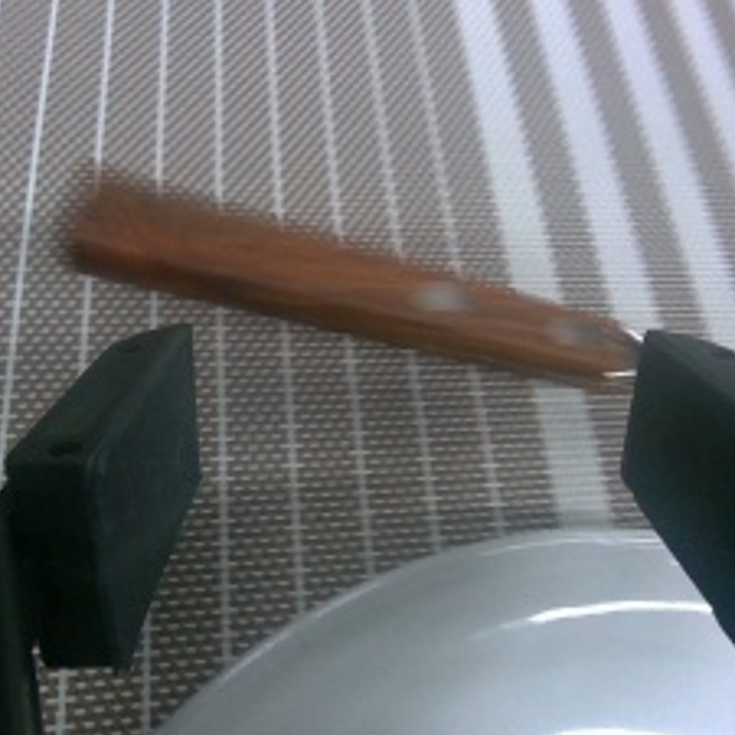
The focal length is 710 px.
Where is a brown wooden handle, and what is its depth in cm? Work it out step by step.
Position in the image: (344, 292)
Edges: (341, 330), (362, 248)
Span in the image = √((362 - 341)² + (330 - 248)²) = 85 px
True span ≈ 1.7 cm
Depth = focal length × true span / span in the image = 710 × 1.7 / 85 = 14.2 cm
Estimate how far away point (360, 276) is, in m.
0.143
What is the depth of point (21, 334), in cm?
13.5
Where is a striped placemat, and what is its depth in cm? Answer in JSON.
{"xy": [148, 125], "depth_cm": 15.9}
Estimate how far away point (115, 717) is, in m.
0.111
